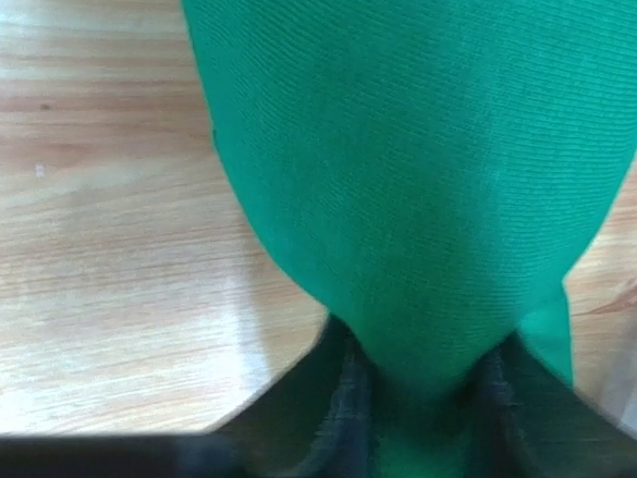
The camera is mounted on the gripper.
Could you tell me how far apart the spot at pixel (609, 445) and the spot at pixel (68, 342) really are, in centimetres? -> About 11.7cm
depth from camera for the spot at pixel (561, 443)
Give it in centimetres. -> About 7.1cm
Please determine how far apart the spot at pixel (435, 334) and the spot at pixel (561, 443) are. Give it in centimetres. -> About 3.2cm
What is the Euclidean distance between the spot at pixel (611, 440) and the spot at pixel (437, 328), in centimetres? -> About 3.3cm
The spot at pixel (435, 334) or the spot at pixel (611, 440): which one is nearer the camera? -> The spot at pixel (611, 440)
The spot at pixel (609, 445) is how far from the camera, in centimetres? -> About 7.0cm
